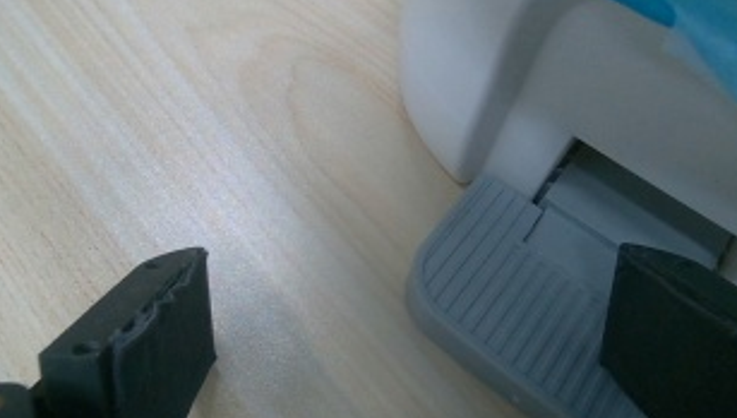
| the point at (x=159, y=289) distance from viewpoint | 7.0 centimetres |
| the point at (x=111, y=363) → the grey ribbed pedal at (x=522, y=311) length | 8.0 centimetres |
| point-to-point distance the point at (x=126, y=27)–the point at (x=159, y=289) | 11.2 centimetres |
| more distant of the grey ribbed pedal at (x=522, y=311) / the point at (x=349, y=27) | the point at (x=349, y=27) |
| depth of the point at (x=111, y=363) | 5.7 centimetres |
| the point at (x=574, y=104)/the point at (x=126, y=27) closer to camera | the point at (x=574, y=104) |
| lens-to-point at (x=493, y=248) distance | 11.5 centimetres |
